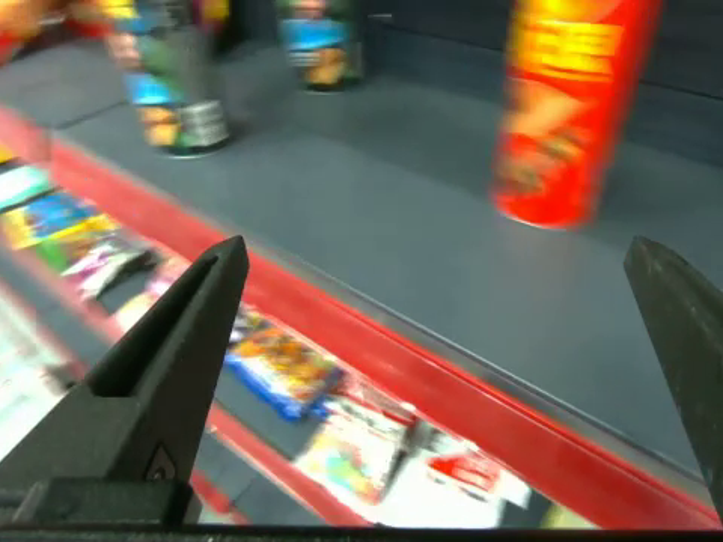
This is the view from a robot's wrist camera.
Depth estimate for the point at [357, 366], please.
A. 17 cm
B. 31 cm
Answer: B
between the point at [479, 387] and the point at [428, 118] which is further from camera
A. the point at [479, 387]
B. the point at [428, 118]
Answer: B
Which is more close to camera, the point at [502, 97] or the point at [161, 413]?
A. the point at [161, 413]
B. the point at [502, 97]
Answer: A
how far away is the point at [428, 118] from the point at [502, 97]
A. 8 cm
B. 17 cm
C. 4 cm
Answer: A
